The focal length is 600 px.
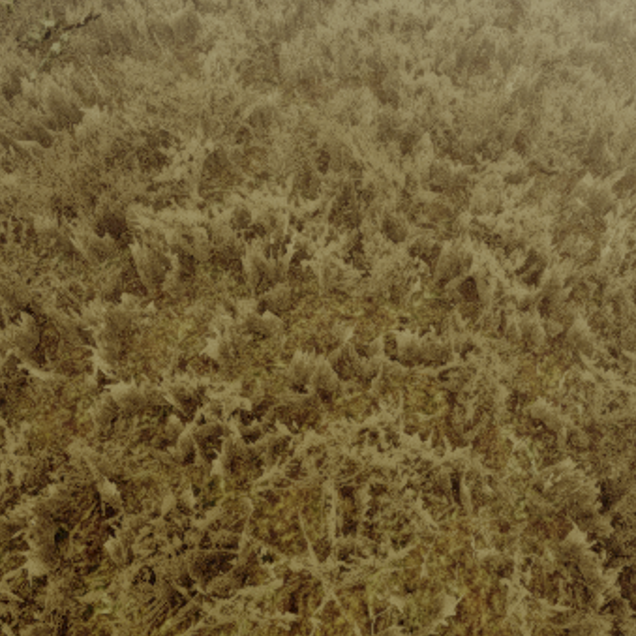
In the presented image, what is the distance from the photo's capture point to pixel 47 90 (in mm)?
4519

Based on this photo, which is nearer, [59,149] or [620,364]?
[620,364]

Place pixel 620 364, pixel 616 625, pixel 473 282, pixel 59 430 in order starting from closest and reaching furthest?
1. pixel 616 625
2. pixel 620 364
3. pixel 59 430
4. pixel 473 282

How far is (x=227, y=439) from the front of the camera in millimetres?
3432

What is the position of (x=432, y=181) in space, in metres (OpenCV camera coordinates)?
(0.83, -0.99, 4.13)

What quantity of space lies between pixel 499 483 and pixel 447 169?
2.22m

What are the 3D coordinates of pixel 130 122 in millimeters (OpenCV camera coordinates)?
(-1273, -1383, 4291)

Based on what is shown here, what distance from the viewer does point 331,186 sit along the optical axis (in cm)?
424

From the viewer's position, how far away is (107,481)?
3331mm

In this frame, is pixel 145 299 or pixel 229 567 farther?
pixel 145 299

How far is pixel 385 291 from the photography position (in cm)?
406

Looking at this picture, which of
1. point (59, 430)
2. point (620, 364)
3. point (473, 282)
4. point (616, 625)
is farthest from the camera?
point (473, 282)

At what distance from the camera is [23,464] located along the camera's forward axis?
364cm

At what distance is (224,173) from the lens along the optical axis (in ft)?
14.9

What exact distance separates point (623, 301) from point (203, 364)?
110 inches

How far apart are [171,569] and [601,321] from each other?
9.55ft

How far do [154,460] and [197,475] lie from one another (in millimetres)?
284

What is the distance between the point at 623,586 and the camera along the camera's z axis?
3.22 metres

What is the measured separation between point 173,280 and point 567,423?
2.51 metres

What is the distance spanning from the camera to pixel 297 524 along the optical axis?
344 cm

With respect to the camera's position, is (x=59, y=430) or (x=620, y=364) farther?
(x=59, y=430)

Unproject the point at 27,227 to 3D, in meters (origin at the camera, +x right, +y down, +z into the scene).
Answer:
(-1.82, -0.62, 4.19)

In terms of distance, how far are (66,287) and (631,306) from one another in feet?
12.0
